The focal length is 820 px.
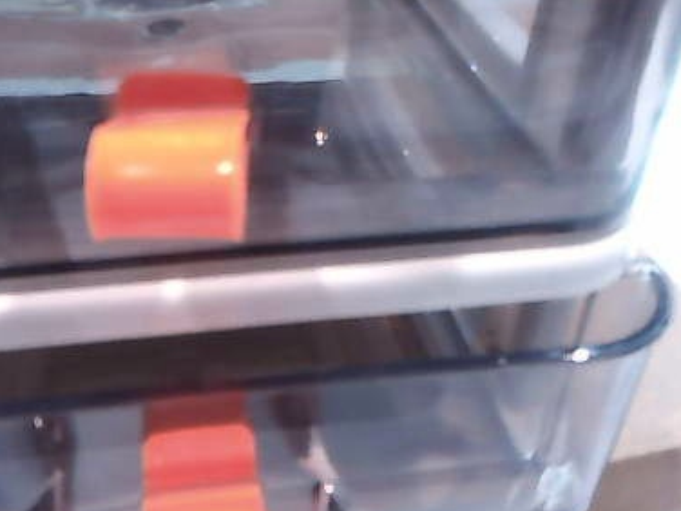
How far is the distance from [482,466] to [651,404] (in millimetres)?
49

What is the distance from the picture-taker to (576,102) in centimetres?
11.0

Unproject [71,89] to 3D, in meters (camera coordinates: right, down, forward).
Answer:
(-0.031, -0.019, 0.092)

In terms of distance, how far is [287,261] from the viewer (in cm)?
11.1

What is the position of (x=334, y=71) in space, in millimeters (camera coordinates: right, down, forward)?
(-1, -22, 99)

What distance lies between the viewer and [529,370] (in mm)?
133

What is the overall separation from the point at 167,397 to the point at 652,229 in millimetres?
320

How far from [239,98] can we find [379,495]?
74 mm

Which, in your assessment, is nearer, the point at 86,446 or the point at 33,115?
the point at 33,115

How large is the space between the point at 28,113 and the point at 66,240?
0.017 m

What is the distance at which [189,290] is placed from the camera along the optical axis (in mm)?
107

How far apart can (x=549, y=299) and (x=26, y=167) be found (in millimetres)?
78

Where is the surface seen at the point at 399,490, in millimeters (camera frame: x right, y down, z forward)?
(9, 38, 139)

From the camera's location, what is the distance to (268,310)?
0.111 m

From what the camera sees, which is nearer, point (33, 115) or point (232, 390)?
point (33, 115)

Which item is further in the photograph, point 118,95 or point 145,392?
point 145,392

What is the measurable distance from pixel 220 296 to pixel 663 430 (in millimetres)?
100

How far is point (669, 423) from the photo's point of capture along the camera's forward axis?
0.168 meters

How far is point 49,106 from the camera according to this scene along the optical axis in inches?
3.66

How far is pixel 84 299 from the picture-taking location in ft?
0.340

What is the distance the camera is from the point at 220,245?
10.8 centimetres
